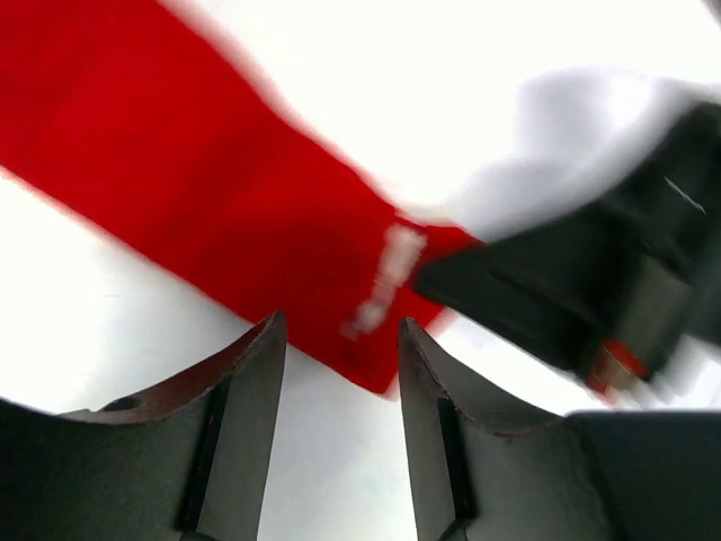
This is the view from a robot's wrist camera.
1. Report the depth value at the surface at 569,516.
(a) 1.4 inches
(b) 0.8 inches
(a) 1.4 inches
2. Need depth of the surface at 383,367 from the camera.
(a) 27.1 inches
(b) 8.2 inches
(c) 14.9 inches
(b) 8.2 inches
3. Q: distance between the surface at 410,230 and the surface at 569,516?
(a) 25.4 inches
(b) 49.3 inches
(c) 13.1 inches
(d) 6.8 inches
(d) 6.8 inches
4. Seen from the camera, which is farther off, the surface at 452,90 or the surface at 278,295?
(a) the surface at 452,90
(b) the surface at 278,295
(a) the surface at 452,90
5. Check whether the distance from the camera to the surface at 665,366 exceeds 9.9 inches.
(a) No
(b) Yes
(a) No
